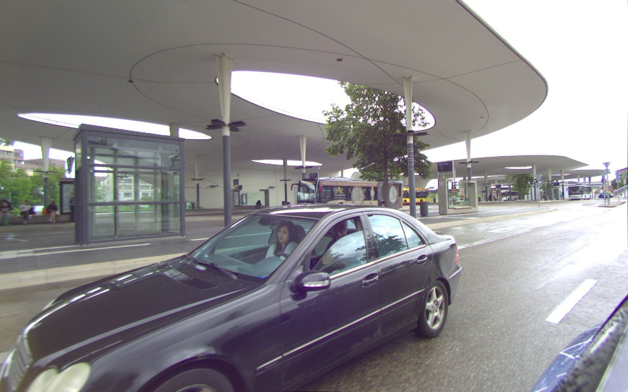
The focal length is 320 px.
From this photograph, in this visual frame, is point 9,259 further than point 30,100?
No

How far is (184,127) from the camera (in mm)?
26758

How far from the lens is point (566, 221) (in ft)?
55.4

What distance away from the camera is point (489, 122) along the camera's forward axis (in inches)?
1070

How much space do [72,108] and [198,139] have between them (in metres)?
13.0

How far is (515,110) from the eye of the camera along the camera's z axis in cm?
2432

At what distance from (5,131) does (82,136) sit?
23.4 meters

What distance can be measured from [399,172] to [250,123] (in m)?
11.8

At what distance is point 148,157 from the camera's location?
11.7 metres

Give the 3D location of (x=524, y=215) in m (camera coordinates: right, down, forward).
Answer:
(14.04, 1.49, 21.29)

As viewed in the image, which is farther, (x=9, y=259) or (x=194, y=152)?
(x=194, y=152)

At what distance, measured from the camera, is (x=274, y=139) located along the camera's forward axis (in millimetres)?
31177

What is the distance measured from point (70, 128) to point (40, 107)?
7631 millimetres

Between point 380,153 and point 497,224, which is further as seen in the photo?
point 380,153

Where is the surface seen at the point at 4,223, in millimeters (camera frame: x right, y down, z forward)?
(-16167, 1607, 17202)

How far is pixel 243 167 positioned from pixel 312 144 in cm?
2123

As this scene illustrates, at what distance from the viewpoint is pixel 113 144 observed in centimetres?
1088

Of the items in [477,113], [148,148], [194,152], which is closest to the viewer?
[148,148]

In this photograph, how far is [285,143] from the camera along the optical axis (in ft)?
109

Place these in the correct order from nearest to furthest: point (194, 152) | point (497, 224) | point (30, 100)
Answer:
point (497, 224) → point (30, 100) → point (194, 152)

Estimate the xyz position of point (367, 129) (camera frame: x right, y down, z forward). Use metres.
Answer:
(4.11, -4.28, 23.04)

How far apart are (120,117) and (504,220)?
974 inches

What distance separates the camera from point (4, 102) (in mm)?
18368
